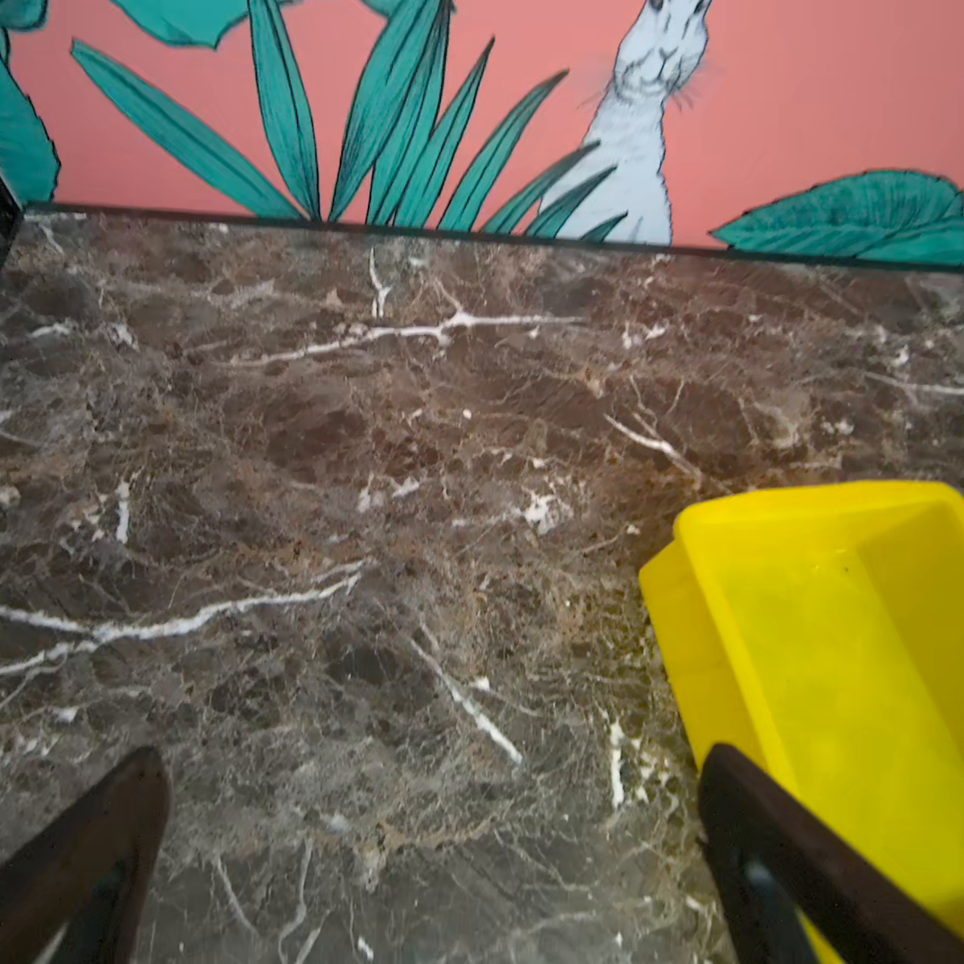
Are my finger tips less than 20 inches off from the bin seen at 799,508?
A: No B: Yes
Answer: B
